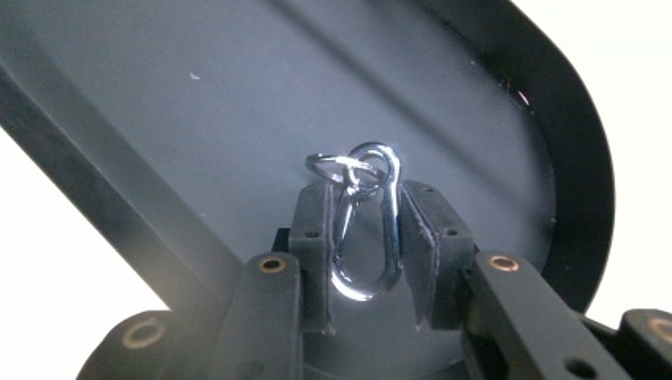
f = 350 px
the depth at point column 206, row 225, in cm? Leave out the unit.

14.0

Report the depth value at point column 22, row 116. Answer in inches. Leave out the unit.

5.7

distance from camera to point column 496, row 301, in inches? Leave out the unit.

2.4

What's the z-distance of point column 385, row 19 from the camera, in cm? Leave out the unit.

14.7

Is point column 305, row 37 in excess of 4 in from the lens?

Yes.

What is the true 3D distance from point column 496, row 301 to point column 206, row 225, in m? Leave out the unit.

0.114

